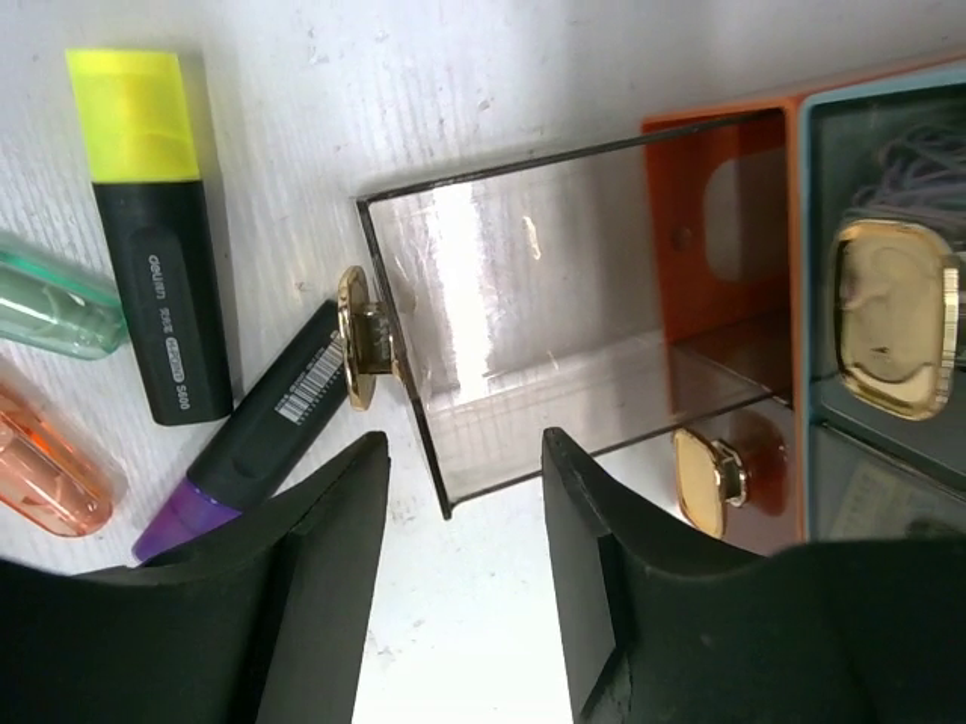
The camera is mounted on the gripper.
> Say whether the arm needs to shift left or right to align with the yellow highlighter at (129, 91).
I'm going with left.
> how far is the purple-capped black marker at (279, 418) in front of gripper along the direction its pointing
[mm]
The purple-capped black marker at (279, 418): 28 mm.
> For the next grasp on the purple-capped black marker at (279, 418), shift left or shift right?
Left for the purple-capped black marker at (279, 418).
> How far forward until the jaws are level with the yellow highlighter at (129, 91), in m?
About 0.070 m along the axis.
